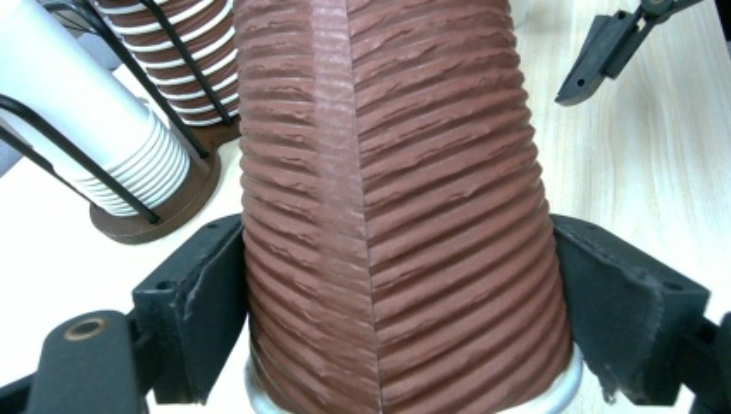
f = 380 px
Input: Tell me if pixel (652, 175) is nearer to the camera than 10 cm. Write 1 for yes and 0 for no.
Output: 0
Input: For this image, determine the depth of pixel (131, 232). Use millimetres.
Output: It's 268 mm away.
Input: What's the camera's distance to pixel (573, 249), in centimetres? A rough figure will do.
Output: It's roughly 8 cm from the lens.
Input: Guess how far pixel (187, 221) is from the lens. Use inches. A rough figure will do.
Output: Maybe 11 in.
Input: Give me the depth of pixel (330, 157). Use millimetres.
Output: About 61 mm from the camera.
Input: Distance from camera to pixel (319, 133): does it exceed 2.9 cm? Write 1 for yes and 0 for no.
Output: 1
